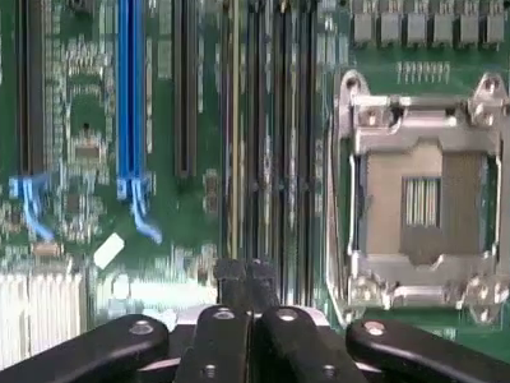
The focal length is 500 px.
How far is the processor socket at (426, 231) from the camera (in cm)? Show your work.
Physical size ≈ 8.5 cm
Edges: (426, 96), (426, 307)
Size in the image = 307 - 96 = 211 px
Depth = focal length × physical size / size in the image = 500 × 8.5 / 211 = 20.1 cm
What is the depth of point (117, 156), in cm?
20.0
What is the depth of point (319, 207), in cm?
20.3
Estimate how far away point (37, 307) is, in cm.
19.7
